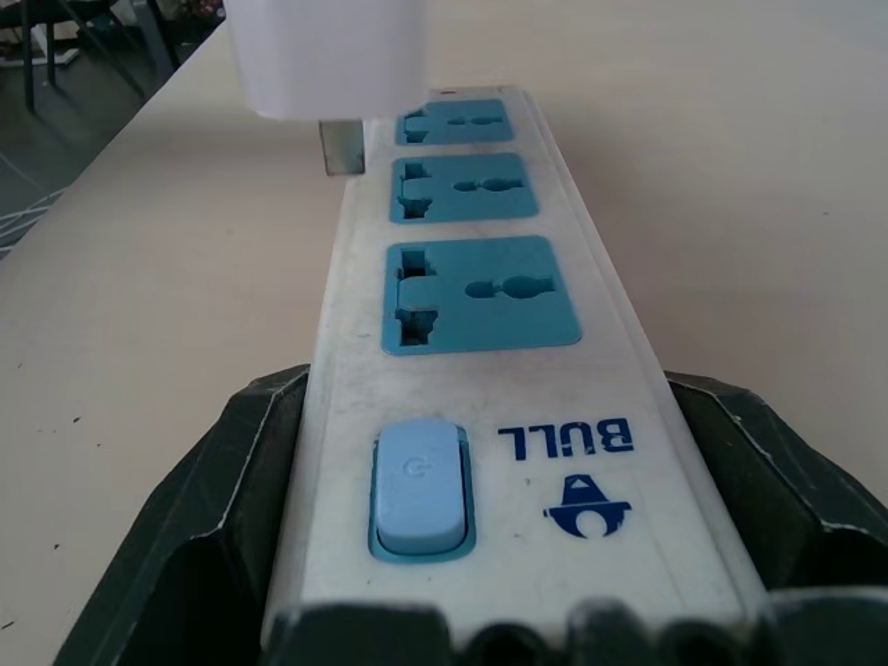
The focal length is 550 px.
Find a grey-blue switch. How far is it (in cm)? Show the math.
Pixel: (421, 505)
Opposite edges: (419, 419), (419, 554)
Size in the image = 554 - 419 = 135 px
Actual size ≈ 1.7 cm
Depth = focal length * actual size / size in the image = 550 * 1.7 / 135 = 6.9 cm
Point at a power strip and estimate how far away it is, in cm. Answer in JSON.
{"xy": [590, 500], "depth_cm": 6.6}
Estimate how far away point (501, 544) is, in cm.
6.3
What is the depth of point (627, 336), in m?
0.09
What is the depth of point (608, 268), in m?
0.10
